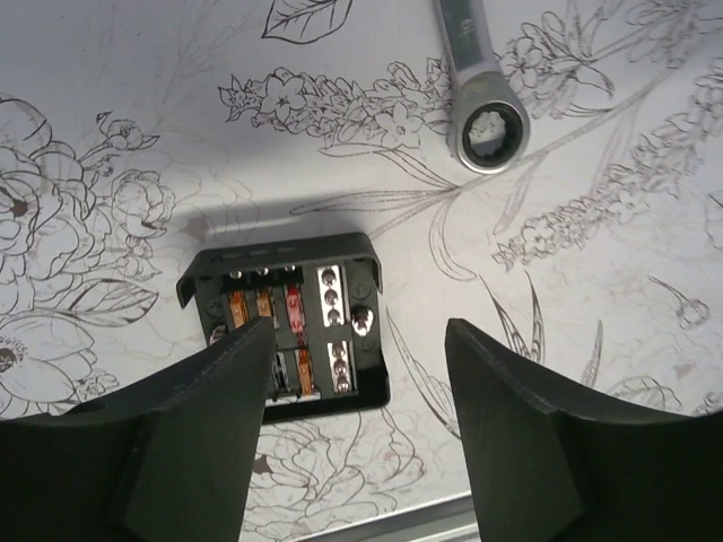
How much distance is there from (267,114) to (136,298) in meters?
0.113

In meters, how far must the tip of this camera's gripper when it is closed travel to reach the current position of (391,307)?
0.093

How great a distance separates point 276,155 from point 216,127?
28 mm

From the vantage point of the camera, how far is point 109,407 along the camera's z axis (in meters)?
0.074

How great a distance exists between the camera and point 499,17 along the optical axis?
0.626ft

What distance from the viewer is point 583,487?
2.21 inches

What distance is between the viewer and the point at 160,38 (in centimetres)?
17.9

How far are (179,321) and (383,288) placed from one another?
0.354 ft

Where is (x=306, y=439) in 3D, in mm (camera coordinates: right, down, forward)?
(-34, 102, 270)

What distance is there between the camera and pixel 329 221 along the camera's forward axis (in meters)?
0.218

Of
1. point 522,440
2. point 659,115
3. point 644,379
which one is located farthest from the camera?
point 644,379

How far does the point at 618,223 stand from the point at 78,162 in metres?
0.268

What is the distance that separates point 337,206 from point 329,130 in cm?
3.6

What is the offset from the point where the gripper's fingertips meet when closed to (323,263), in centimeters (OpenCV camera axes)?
(-1.0, -2.2, 4.4)

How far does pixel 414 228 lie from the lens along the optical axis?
22.4cm

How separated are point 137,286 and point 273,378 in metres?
0.082

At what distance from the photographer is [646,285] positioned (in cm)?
25.5

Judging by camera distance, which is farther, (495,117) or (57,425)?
(495,117)

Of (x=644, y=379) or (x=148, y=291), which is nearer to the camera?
(x=148, y=291)

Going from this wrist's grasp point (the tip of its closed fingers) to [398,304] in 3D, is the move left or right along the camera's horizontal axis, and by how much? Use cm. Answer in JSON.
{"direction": "right", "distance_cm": 2.6}

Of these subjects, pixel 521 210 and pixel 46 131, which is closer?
pixel 46 131

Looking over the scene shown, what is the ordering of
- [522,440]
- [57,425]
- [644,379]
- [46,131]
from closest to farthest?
[57,425] < [522,440] < [46,131] < [644,379]

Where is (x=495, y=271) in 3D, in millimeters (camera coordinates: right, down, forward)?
(72, -1, 240)

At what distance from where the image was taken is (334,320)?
8.21 inches

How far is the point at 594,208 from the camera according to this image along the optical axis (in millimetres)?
232

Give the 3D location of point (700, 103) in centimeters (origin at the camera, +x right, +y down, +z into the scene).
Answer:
(16.8, -8.4, 21.6)

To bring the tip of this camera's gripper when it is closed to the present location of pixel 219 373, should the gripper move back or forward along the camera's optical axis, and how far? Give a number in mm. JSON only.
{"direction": "back", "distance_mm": 51}
